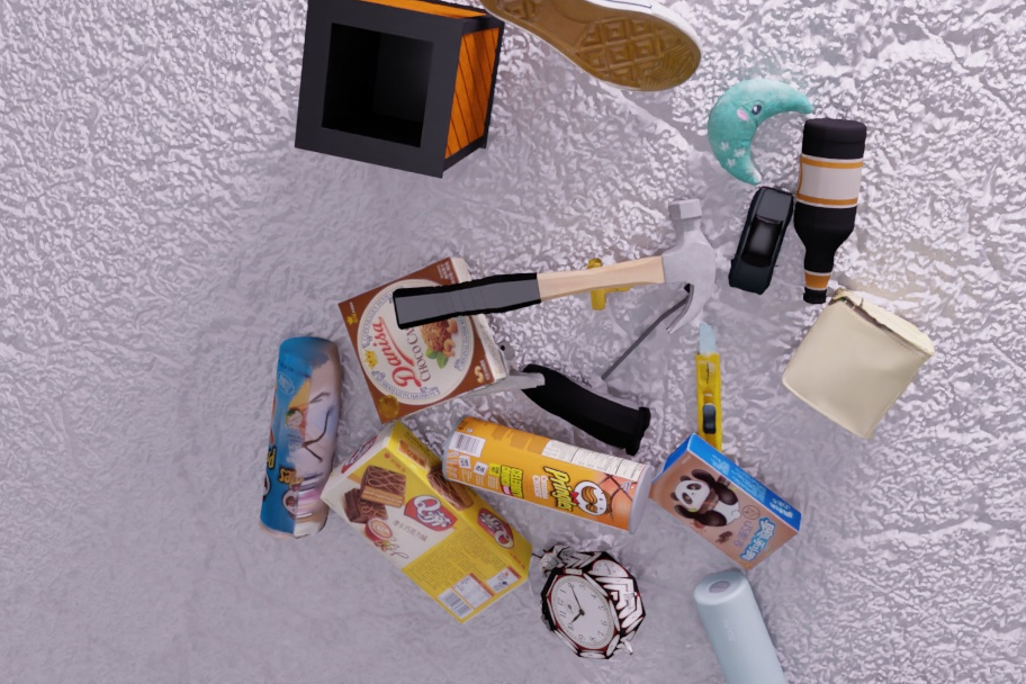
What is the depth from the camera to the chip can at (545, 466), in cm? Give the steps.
Edge pixels: (447, 444), (645, 498)
Real size parallel to the image plane ~ 22.3 cm
Size in pixels = sqrt((645 - 447)**2 + (498 - 444)**2) = 205 px
Focal length ~ 1030 px
Distance = focal length * real size / size in pixels = 1030 * 22.3 / 205 = 112.0 cm
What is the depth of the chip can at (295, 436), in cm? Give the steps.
Edge pixels: (314, 337), (290, 537)
Real size parallel to the image plane ~ 23.0 cm
Size in pixels = sqrt((314 - 290)**2 + (537 - 337)**2) = 201 px
Distance = focal length * real size / size in pixels = 1030 * 23.0 / 201 = 117.9 cm
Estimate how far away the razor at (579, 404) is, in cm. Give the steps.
Edge pixels: (523, 368), (650, 421)
Real size parallel to the image plane ~ 15.0 cm
Size in pixels = sqrt((650 - 523)**2 + (421 - 368)**2) = 138 px
Distance = focal length * real size / size in pixels = 1030 * 15.0 / 138 = 112.0 cm
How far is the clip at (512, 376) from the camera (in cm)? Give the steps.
Edge pixels: (506, 346), (468, 398)
Real size parallel to the image plane ~ 7.1 cm
Size in pixels = sqrt((506 - 468)**2 + (398 - 346)**2) = 64 px
Distance = focal length * real size / size in pixels = 1030 * 7.1 / 64 = 114.3 cm
